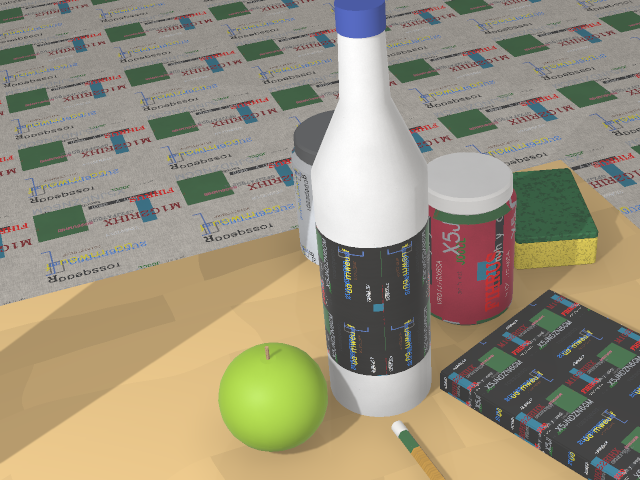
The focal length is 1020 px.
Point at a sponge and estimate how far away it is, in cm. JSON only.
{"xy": [552, 221], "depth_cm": 86.8}
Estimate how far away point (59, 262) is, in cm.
211.0
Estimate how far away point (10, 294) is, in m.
2.031
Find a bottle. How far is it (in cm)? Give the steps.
Location: (372, 230)
Edges: (314, 209), (427, 207)
Size in the image = √((427 − 314)² + (209 − 207)²) = 113 px
Real size ≈ 7.3 cm
Distance = focal length × real size / size in the image = 1020 × 7.3 / 113 = 65.9 cm
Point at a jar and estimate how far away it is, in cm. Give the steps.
Location: (470, 237)
Edges: (471, 152), (474, 324)
Size in the image = √((474 − 471)² + (324 − 152)²) = 172 px
Real size ≈ 13.5 cm
Distance = focal length × real size / size in the image = 1020 × 13.5 / 172 = 80.1 cm
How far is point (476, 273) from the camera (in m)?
0.780
